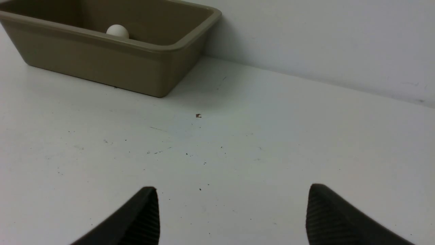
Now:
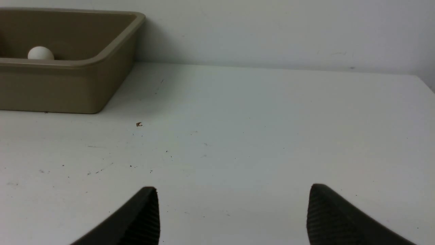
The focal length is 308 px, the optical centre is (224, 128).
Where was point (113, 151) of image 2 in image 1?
[171, 137]
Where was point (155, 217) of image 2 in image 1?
on the gripper
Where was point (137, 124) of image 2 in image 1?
[196, 115]
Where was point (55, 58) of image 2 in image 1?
[129, 37]
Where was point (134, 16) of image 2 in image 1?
[211, 11]
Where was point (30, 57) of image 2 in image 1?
[108, 32]
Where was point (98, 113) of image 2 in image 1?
[163, 97]
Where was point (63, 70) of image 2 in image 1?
[142, 52]
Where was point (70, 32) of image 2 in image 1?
[149, 16]
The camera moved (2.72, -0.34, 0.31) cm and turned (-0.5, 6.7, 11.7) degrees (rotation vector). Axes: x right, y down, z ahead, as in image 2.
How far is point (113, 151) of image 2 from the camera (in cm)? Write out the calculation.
In image 1: (171, 137)
Lens distortion: small
With the camera's turn undone = (171, 137) rotated by (0.5, -6.7, -11.7) degrees = (136, 149)
Shift in x = 136 - 113 = 23 px
Pixels from centre = 136 - 224 = -88 px
Depth = (focal length · move right - pixels from centre · move ahead) / shift = (308 · 2.72 - (-88) · 0.31) / 23 = (837.76 - (-27.28)) / 23 = 865.04 / 23 = 37.6 cm
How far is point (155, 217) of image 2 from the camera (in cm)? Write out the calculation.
In image 1: it moves with the camera, so can't triangulate
Depth by eye ≈ 11.2 cm
